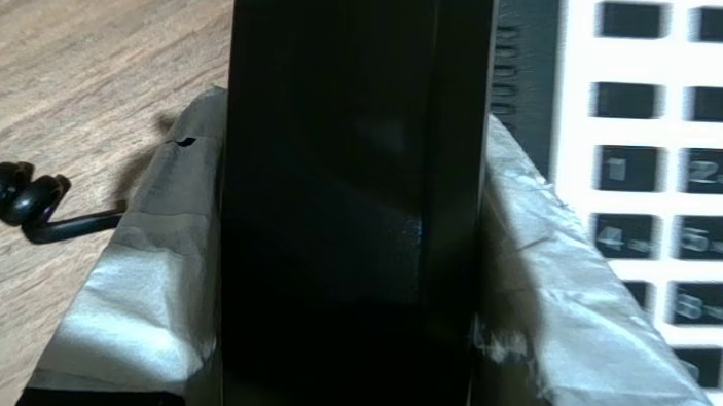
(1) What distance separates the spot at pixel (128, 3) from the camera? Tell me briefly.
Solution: That's 6.8 in.
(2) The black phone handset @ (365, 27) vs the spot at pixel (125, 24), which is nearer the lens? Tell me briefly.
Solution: The black phone handset @ (365, 27) is closest.
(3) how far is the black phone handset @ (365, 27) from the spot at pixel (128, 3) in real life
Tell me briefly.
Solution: About 4.0 in, straight-line.
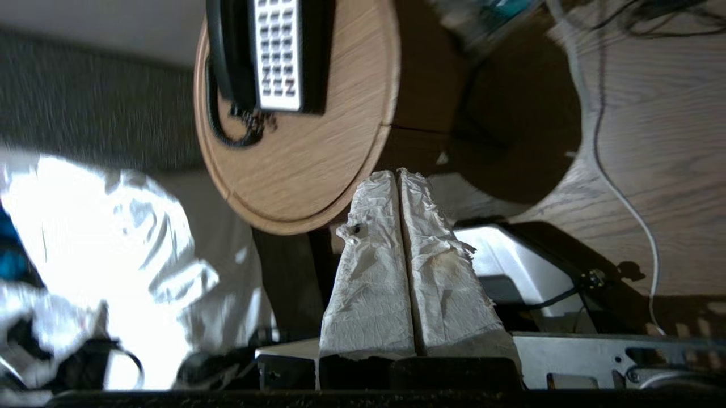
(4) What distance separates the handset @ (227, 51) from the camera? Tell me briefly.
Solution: That's 17.4 in.
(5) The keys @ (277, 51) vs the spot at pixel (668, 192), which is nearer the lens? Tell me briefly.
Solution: The keys @ (277, 51) is closest.
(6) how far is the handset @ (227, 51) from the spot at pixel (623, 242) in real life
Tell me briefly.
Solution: About 32.0 in, straight-line.
